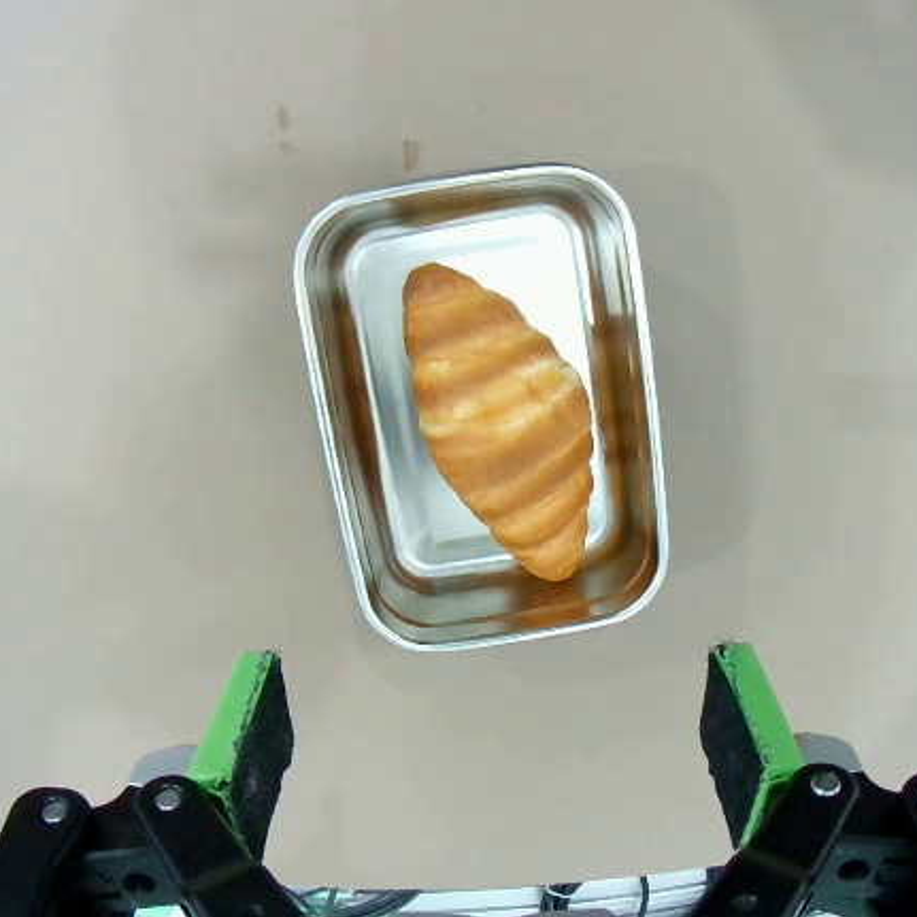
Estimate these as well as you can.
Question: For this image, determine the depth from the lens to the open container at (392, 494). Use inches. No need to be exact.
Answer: 14 inches.

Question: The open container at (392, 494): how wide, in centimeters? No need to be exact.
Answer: 13 centimeters.

